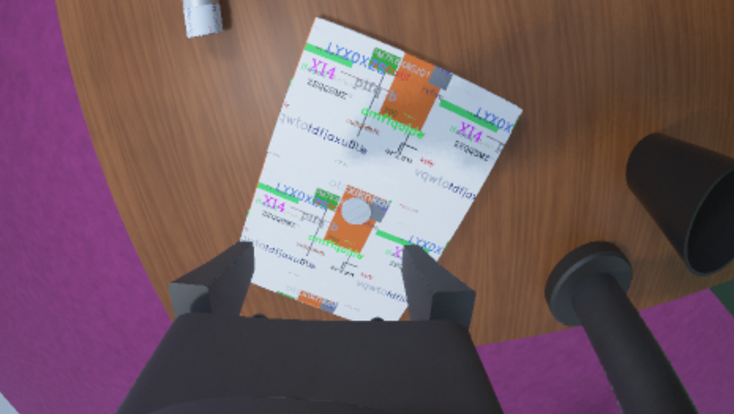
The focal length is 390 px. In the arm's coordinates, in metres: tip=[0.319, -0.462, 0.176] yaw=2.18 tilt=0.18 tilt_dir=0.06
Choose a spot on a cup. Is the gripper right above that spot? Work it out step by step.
Cup: at (681, 190)
Where the gripper would land: (350, 164)
Error right in the picture ≈ 0.225 m
Error up in the picture ≈ 0.024 m (measured parallel to the ground, though from here the point appears below the landing spot)
Picture right, in the arm's axes = (cos(yaw), sin(yaw)) = (cos(2.18), sin(2.18)) = (-0.572, 0.820)
Picture up, in the arm's axes = (-sin(yaw), cos(yaw)) = (-0.820, -0.572)
Move = error right × picture right + error up × picture up = 0.225 × (-0.572, 0.820) + 0.024 × (-0.820, -0.572) = (-0.148, 0.171) m
Goal = tip + move = (0.319, -0.462) + (-0.148, 0.171) = (0.171, -0.291) m
Distance to move = √((-0.148)² + 0.171²) = 0.226 m
Lined up (within 0.02 m)? 0.226 ≥ 0.02, so no
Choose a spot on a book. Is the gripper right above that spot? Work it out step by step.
Book: at (371, 154)
Where the gripper would land: (350, 164)
Error right in the picture ≈ 0.016 m
Error up in the picture ≈ 0.009 m
Picture right, in the arm's axes = (cos(yaw), sin(yaw)) = (cos(2.18), sin(2.18)) = (-0.572, 0.820)
Picture up, in the arm's axes = (-sin(yaw), cos(yaw)) = (-0.820, -0.572)
Move = error right × picture right + error up × picture up = 0.016 × (-0.572, 0.820) + 0.009 × (-0.820, -0.572) = (-0.017, 0.008) m
Goal = tip + move = (0.319, -0.462) + (-0.017, 0.008) = (0.302, -0.454) m
Distance to move = √((-0.017)² + 0.008²) = 0.019 m
Lined up (within 0.02 m)? 0.019 < 0.02, so yes
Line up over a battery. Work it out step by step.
Battery: at (201, 0)
Where the gripper would land: (350, 164)
Error right in the picture ≈ -0.101 m
Error up in the picture ≈ 0.119 m
Picture right, in the arm's axes = (cos(yaw), sin(yaw)) = (cos(2.18), sin(2.18)) = (-0.572, 0.820)
Picture up, in the arm's axes = (-sin(yaw), cos(yaw)) = (-0.820, -0.572)
Move = error right × picture right + error up × picture up = -0.101 × (-0.572, 0.820) + 0.119 × (-0.820, -0.572) = (-0.040, -0.151) m
Goal = tip + move = (0.319, -0.462) + (-0.040, -0.151) = (0.279, -0.613) m
Distance to move = √((-0.040)² + (-0.151)²) = 0.156 m
Lined up already (within 0.02 m)? 0.156 ≥ 0.02, so no
